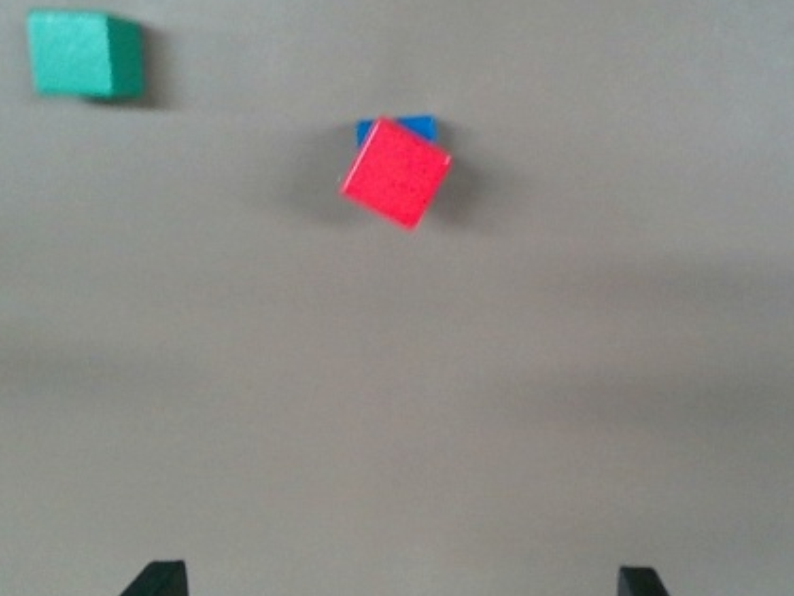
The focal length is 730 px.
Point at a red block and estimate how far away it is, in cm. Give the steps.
Position in the image: (397, 173)
Edge pixels: (359, 153), (434, 193)
Size in pixels = √((434 - 359)² + (193 - 153)²) = 85 px
Actual size ≈ 4.9 cm
Distance = focal length · actual size / size in pixels = 730 · 4.9 / 85 = 42.1 cm
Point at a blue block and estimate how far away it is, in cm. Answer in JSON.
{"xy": [422, 125], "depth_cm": 46.6}
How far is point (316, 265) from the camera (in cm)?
53.6
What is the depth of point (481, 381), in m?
0.566
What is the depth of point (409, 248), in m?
0.535
